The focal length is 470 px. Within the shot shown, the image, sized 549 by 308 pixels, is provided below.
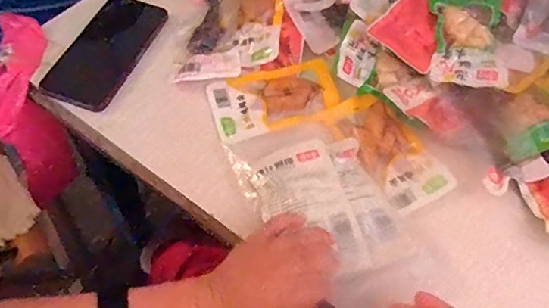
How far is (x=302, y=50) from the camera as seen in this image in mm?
555

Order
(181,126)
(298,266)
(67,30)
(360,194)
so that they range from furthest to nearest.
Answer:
(67,30), (181,126), (360,194), (298,266)

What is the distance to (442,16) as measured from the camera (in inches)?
20.73

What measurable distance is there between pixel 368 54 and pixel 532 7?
19.4 centimetres

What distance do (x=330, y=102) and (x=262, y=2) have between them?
156 millimetres

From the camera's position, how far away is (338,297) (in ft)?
1.28

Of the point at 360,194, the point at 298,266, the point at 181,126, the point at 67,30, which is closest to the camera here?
the point at 298,266

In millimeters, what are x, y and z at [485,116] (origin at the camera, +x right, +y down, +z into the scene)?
(223, -40, 495)

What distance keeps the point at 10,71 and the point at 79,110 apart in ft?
0.32

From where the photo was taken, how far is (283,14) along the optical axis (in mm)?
563

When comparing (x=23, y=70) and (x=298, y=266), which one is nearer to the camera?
(x=298, y=266)

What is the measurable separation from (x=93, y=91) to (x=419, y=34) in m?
0.36

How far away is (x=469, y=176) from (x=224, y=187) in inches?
9.74

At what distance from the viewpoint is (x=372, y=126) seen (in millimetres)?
502

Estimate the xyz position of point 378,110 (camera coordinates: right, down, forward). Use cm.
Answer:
(11.4, -4.7, 51.3)

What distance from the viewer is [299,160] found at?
18.31 inches

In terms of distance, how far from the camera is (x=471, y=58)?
1.640ft

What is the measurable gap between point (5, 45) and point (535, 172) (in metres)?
0.59

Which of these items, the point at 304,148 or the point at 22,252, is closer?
the point at 304,148

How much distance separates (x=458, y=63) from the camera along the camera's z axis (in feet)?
1.63

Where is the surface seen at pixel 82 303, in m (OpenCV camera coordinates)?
(-0.140, 0.109, 0.345)

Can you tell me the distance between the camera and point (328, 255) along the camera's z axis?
397 mm

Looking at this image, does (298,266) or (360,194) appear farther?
(360,194)
